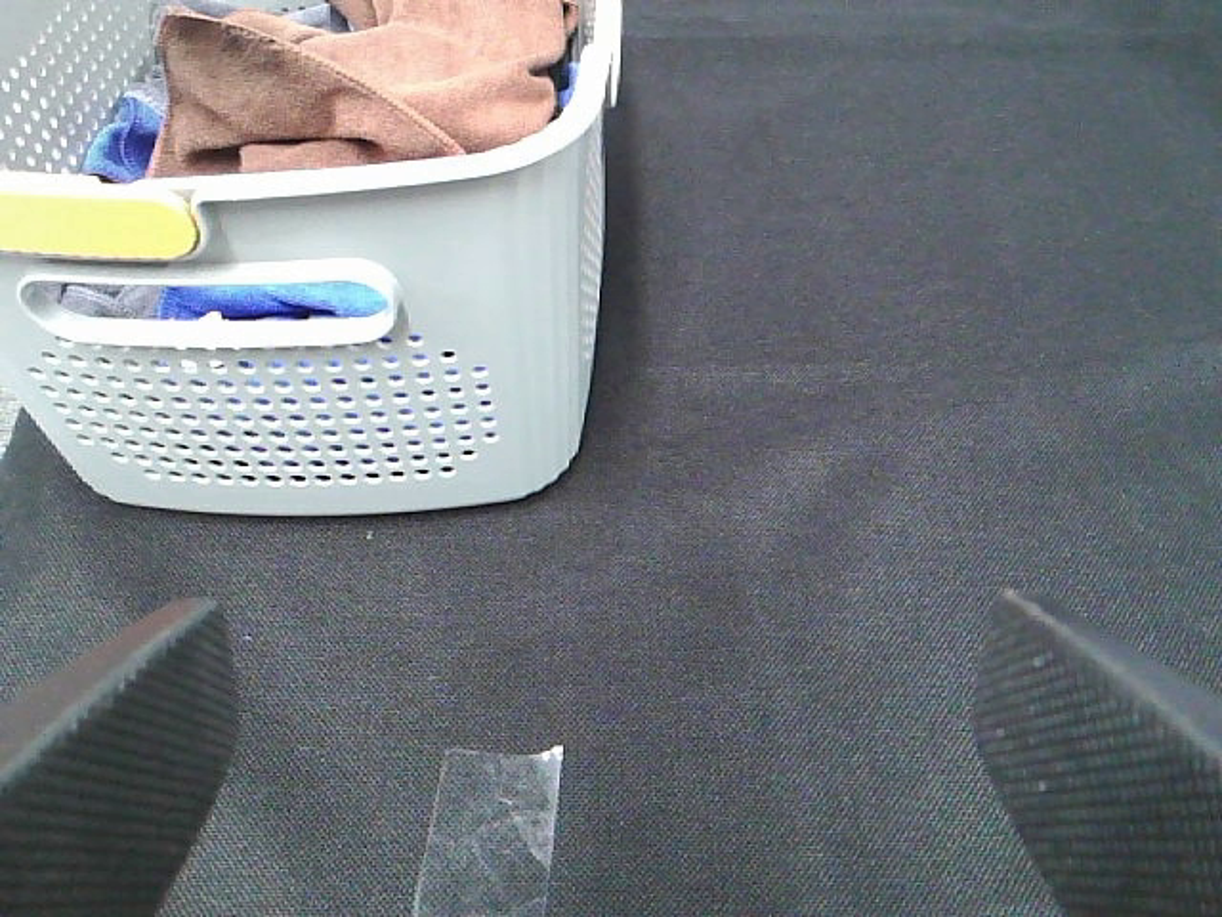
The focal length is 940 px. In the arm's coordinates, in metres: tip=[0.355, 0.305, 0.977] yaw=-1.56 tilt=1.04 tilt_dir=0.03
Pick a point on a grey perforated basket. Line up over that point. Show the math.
Grey perforated basket: pixel (384, 213)
Where the gripper would land: below the picture
Error right in the picture ≈ -0.066 m
Error up in the picture ≈ 0.171 m
Picture right, in the arm's axes = (cos(yaw), sin(yaw)) = (cos(-1.56), sin(-1.56)) = (0.011, -1.000)
Picture up, in the arm's axes = (-sin(yaw), cos(yaw)) = (1.000, 0.011)
Move = error right · picture right + error up · picture up = -0.066 · (0.011, -1.000) + 0.171 · (1.000, 0.011) = (0.170, 0.068) m
Target = tip + move = (0.355, 0.305) + (0.170, 0.068) = (0.525, 0.373) m
Length of the move = √(0.170² + 0.068²) = 0.183 m
Lined up before moving (within 0.02 m)? 0.183 ≥ 0.02, so no
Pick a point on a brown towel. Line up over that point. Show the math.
Brown towel: pixel (365, 86)
Where the gripper would land: below the picture
Error right in the picture ≈ -0.110 m
Error up in the picture ≈ 0.333 m
Picture right, in the arm's axes = (cos(yaw), sin(yaw)) = (cos(-1.56), sin(-1.56)) = (0.011, -1.000)
Picture up, in the arm's axes = (-sin(yaw), cos(yaw)) = (1.000, 0.011)
Move = error right · picture right + error up · picture up = -0.110 · (0.011, -1.000) + 0.333 · (1.000, 0.011) = (0.332, 0.114) m
Target = tip + move = (0.355, 0.305) + (0.332, 0.114) = (0.687, 0.419) m
Length of the move = √(0.332² + 0.114²) = 0.351 m
Lined up before moving (within 0.02 m)? 0.351 ≥ 0.02, so no
